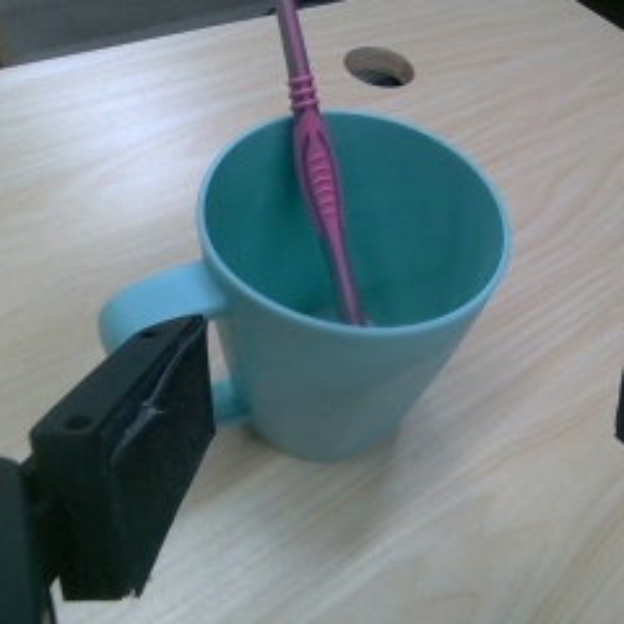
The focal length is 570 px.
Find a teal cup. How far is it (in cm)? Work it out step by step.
Pixel: (328, 380)
Opposite edges: (201, 189), (438, 367)
Size in the image = √((438 − 201)² + (367 − 189)²) = 296 px
Actual size ≈ 8.1 cm
Distance from the camera = focal length × actual size ÷ size in the image = 570 × 8.1 ÷ 296 = 15.6 cm
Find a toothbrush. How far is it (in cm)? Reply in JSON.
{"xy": [318, 170], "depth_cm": 17.6}
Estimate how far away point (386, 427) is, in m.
0.21
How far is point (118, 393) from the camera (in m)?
0.07
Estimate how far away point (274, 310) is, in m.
0.13
